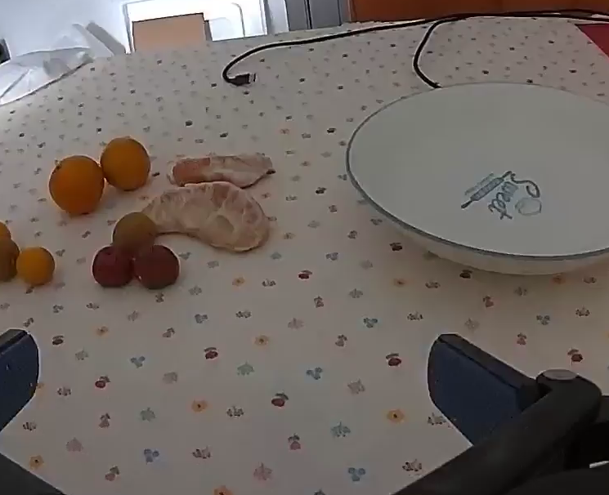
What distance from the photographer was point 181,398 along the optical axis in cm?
27.7

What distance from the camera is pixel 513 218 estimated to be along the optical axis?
1.153ft

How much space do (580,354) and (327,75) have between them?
0.39m

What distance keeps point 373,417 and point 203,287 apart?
13.0 centimetres

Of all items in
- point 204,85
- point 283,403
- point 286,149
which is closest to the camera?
point 283,403

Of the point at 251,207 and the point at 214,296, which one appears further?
the point at 251,207

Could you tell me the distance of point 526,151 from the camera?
1.323 feet

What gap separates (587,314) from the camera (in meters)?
0.29

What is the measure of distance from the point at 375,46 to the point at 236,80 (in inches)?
6.25

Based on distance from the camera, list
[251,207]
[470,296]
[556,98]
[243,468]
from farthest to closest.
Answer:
1. [556,98]
2. [251,207]
3. [470,296]
4. [243,468]

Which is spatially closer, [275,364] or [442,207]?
[275,364]

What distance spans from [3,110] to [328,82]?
1.185ft

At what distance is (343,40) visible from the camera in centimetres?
65.0

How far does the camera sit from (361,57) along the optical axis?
606mm

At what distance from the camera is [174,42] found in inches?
72.64

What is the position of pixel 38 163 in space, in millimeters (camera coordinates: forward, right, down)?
(488, -229, -70)

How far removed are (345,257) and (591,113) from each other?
0.21 m

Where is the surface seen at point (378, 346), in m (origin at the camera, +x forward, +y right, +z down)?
(0.293, 0.036, 0.048)

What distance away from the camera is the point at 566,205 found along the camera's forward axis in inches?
13.94

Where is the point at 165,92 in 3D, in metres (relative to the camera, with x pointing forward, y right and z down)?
(0.587, -0.138, -0.155)

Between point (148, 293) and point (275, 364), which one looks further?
point (148, 293)

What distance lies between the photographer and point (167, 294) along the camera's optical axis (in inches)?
13.30

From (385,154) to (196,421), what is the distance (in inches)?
8.34
